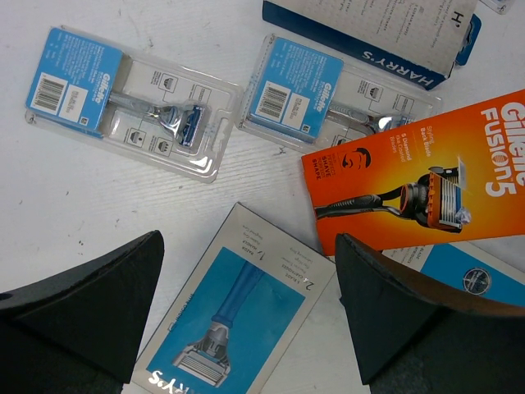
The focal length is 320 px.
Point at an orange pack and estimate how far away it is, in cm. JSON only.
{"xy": [440, 180], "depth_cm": 23.8}
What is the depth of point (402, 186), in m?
0.255
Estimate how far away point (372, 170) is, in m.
0.269
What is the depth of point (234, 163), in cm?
32.6
